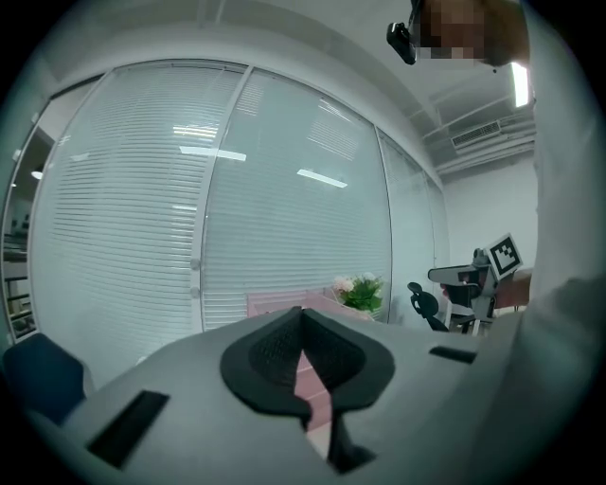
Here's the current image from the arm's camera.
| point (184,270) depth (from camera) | 16 inches |
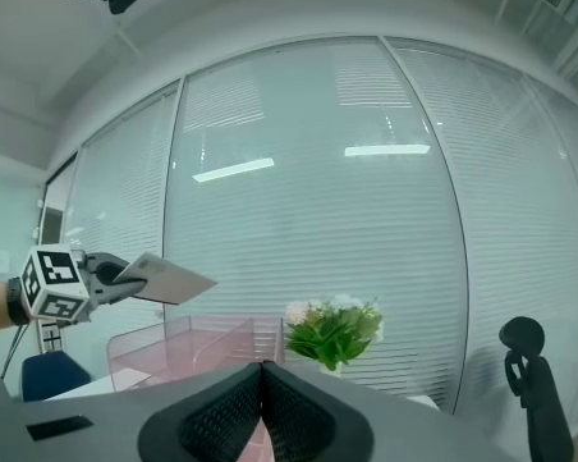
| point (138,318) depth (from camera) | 25 inches |
